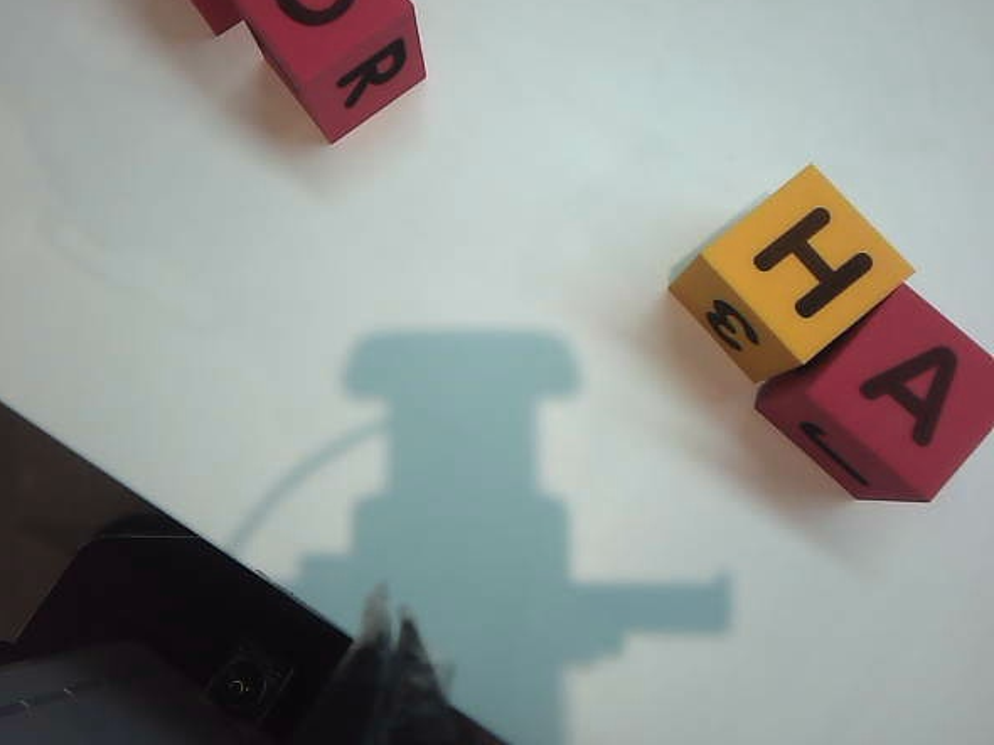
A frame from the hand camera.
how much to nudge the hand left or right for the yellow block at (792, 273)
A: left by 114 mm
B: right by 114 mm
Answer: B
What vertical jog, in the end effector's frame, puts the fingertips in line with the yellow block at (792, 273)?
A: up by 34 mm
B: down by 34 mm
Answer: B
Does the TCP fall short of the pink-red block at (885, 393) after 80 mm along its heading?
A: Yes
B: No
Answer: A
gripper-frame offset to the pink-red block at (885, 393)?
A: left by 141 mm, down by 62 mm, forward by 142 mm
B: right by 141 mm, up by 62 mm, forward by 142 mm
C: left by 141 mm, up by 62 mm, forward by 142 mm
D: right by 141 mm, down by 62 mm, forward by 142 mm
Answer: D
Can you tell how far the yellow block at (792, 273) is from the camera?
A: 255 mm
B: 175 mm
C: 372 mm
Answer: A
